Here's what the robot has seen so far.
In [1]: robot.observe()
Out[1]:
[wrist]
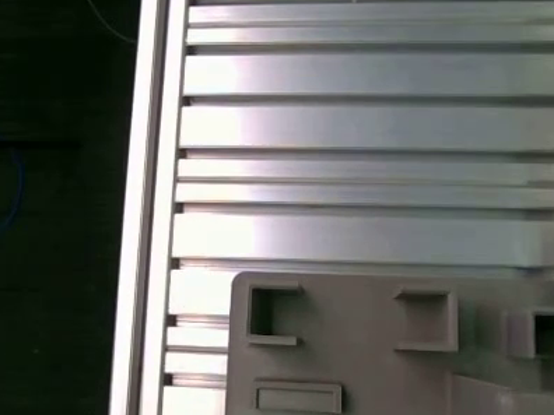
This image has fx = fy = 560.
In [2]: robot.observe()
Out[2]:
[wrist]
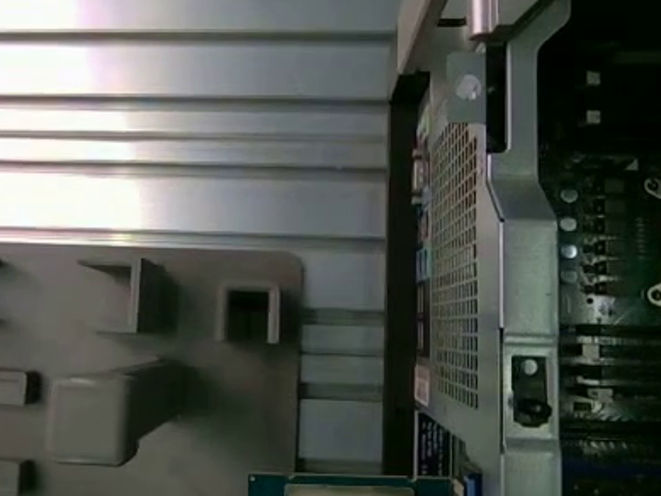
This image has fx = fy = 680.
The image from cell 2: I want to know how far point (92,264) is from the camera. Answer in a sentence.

In camera coordinates, point (92,264) has a depth of 13.1 inches.

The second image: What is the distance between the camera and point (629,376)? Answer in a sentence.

The camera's distance to point (629,376) comes out to 13.6 inches.

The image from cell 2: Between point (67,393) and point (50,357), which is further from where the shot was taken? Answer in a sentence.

From the camera's viewpoint, the farther of point (50,357) and point (67,393) is point (50,357).

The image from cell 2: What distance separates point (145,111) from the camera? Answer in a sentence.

Seen from the camera, point (145,111) lies at a depth of 14.6 inches.

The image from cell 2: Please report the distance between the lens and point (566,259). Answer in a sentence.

The camera is separated from point (566,259) by 13.9 inches.

